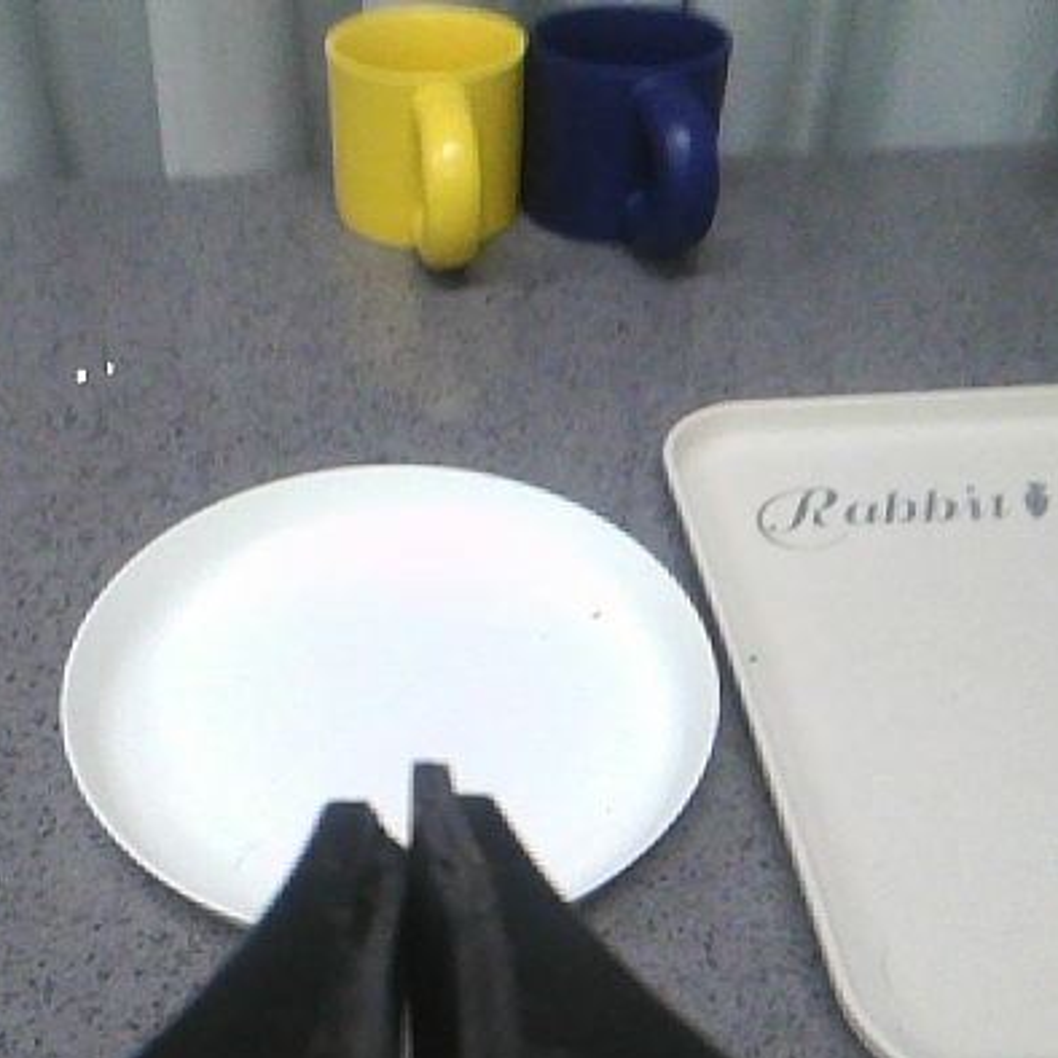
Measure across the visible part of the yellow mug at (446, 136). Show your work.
Real span ≈ 8.4 cm
Opposite edges: (331, 136), (519, 136)
Span in the image = 519 - 331 = 188 px
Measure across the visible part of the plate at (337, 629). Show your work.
Real span ≈ 18.4 cm
Opposite edges: (64, 709), (712, 665)
Span in the image = √((712 - 64)² + (709 - 665)²) = 649 px
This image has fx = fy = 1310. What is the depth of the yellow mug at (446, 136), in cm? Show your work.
Depth = focal length · real span / span in the image = 1310 · 8.4 / 188 = 58.5 cm
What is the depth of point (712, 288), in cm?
56.6
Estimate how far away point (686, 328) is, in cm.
54.2
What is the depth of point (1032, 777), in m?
0.36
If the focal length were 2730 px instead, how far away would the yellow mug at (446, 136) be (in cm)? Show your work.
Depth = focal length · real span / span in the image = 2730 · 8.4 / 188 = 122.0 cm
